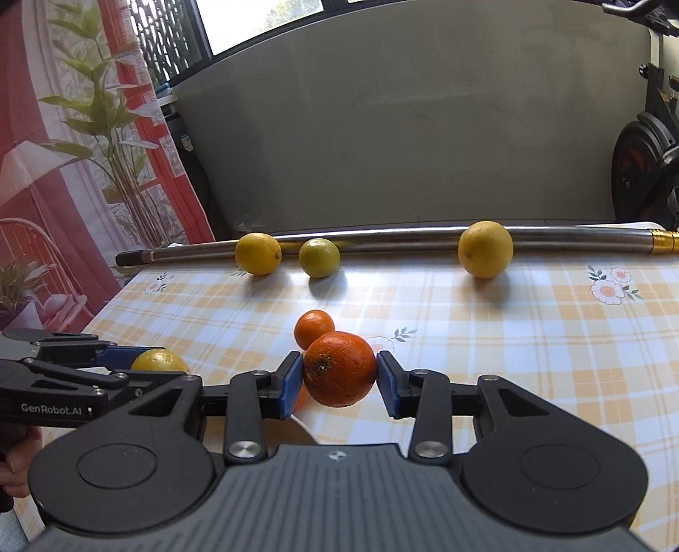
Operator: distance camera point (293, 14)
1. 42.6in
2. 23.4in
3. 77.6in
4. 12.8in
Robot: 1
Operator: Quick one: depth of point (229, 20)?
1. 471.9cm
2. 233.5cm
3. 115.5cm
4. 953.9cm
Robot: 3
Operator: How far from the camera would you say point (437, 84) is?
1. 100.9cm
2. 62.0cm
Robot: 1
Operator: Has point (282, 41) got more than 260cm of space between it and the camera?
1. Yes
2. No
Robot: 2
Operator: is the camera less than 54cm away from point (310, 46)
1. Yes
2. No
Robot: 2
